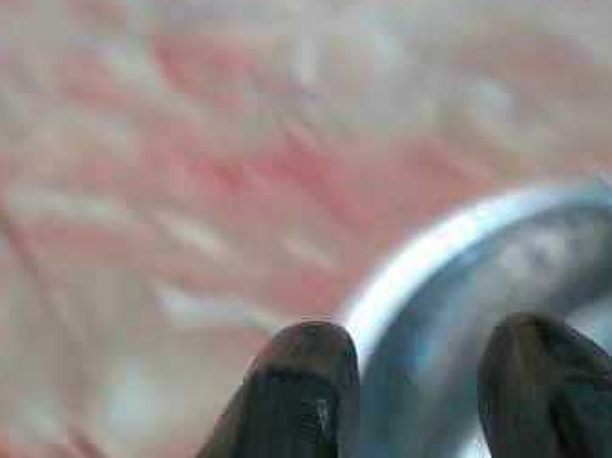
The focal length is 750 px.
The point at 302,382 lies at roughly 0.074 m from the camera.
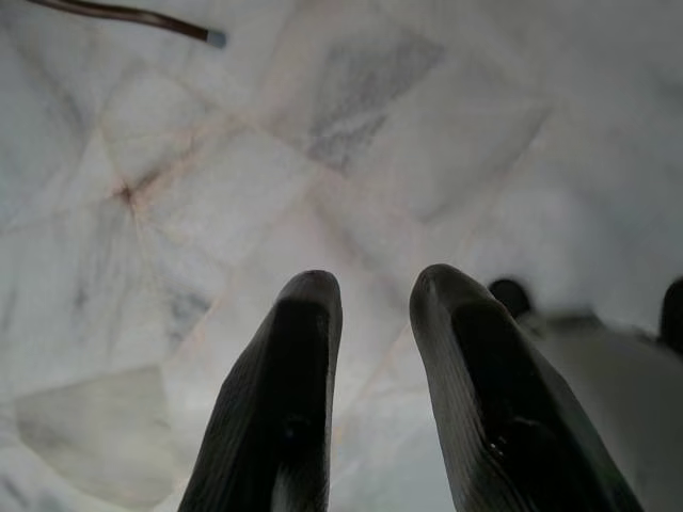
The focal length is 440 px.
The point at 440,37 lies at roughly 0.663 m from the camera.
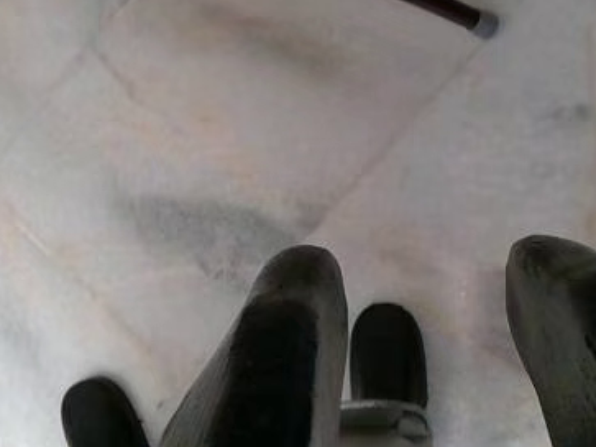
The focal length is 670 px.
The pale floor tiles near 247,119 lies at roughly 0.688 m from the camera.
